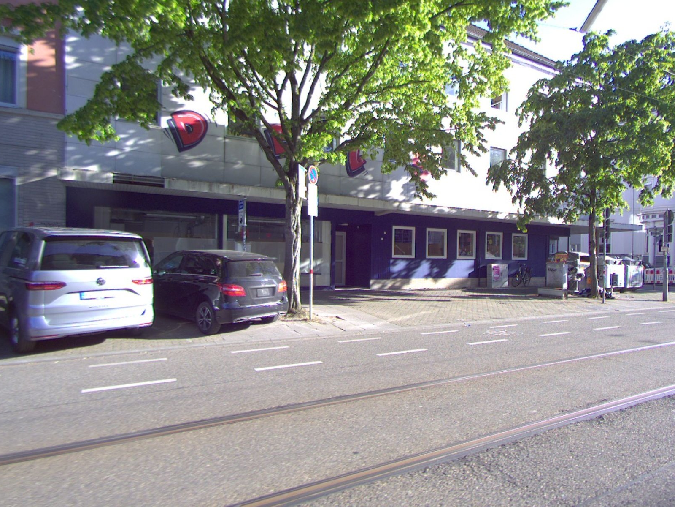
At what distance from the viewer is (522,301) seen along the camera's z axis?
43.8 ft

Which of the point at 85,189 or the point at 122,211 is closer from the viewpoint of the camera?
the point at 85,189

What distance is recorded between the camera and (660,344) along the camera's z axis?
22.4ft

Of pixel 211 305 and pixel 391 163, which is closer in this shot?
pixel 211 305

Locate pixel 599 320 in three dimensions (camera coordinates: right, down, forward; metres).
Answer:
(6.37, 1.55, 9.68)

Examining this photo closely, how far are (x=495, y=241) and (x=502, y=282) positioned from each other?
2623 millimetres

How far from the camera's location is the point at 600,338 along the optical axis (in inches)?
287

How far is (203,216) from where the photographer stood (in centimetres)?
1823

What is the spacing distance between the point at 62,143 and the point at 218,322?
7686 millimetres

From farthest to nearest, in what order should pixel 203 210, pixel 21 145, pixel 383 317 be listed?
1. pixel 203 210
2. pixel 21 145
3. pixel 383 317

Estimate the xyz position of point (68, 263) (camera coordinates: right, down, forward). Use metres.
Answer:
(-4.09, 0.16, 6.61)

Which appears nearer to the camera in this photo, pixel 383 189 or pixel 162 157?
pixel 162 157

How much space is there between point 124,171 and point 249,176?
4.08 metres

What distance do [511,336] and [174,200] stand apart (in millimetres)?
10812

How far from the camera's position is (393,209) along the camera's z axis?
1745 cm

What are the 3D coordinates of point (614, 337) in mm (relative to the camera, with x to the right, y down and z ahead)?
(5183, 1505, 7452)

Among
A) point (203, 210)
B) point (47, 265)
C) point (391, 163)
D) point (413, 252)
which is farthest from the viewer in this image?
point (413, 252)

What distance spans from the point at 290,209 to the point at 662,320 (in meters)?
9.40

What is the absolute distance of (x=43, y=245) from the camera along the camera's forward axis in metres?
6.50

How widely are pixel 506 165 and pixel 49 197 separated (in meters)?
14.6

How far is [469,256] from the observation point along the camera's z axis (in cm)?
1955

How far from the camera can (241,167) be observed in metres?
14.5

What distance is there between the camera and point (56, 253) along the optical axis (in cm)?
652
